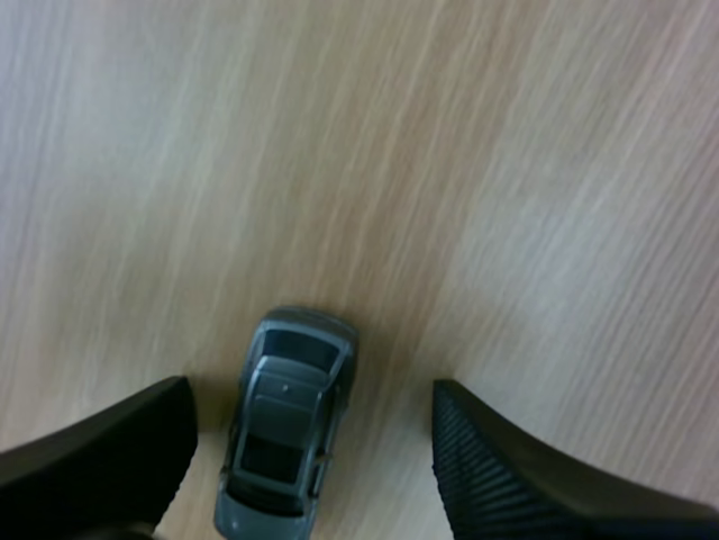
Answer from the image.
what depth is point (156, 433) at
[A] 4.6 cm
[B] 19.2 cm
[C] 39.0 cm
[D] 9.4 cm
[D] 9.4 cm

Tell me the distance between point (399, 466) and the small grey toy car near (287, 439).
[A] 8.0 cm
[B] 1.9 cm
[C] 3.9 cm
[C] 3.9 cm

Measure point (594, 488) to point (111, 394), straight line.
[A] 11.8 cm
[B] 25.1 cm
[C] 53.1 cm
[A] 11.8 cm

